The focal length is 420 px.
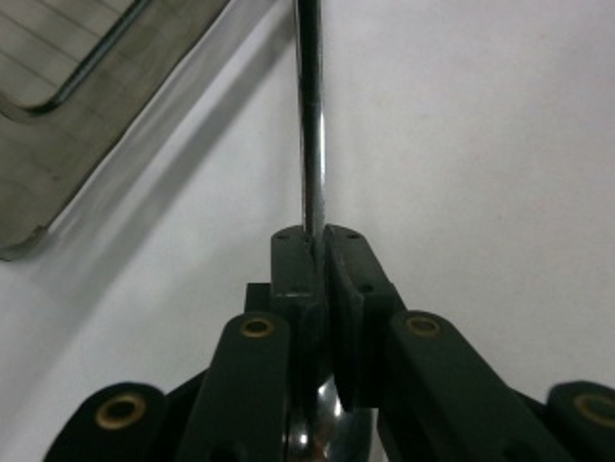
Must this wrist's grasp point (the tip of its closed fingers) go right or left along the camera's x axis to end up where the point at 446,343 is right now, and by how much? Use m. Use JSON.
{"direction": "right", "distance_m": 0.020}

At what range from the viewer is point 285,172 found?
12.2 cm

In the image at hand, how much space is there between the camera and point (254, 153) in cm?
12.3

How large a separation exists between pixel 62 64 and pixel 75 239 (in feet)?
0.180

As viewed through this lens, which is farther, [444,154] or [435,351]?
[444,154]

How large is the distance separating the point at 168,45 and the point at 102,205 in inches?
1.92

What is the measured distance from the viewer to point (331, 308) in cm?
8.5

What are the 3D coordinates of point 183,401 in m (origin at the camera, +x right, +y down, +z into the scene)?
(-0.018, 0.025, 0.059)

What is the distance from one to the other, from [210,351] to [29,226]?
0.057 meters

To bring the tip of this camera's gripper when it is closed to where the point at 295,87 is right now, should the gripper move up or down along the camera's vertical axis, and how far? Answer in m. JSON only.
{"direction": "up", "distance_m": 0.052}

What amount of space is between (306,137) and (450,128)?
0.045 meters

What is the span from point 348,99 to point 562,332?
8.9cm

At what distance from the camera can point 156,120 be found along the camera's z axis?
12.3cm

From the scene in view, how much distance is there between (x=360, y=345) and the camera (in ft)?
0.245

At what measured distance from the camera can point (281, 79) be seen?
0.423 feet

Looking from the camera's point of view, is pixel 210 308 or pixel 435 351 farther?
pixel 210 308

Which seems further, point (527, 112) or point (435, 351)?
point (527, 112)

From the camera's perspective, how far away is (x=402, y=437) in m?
0.067

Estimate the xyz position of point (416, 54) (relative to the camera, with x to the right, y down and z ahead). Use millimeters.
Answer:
(34, -56, 134)

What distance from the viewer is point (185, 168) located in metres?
0.121

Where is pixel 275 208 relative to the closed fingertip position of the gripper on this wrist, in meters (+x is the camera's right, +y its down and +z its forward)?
(-0.011, -0.014, 0.006)

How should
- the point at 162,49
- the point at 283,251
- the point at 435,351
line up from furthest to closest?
the point at 162,49, the point at 283,251, the point at 435,351

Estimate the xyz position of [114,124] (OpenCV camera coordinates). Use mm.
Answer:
(-54, -30, 112)

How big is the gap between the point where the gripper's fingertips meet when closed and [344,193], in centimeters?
2.2

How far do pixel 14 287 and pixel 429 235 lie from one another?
0.117m

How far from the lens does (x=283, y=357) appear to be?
0.199 ft

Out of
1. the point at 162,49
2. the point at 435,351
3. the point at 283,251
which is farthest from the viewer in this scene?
the point at 162,49
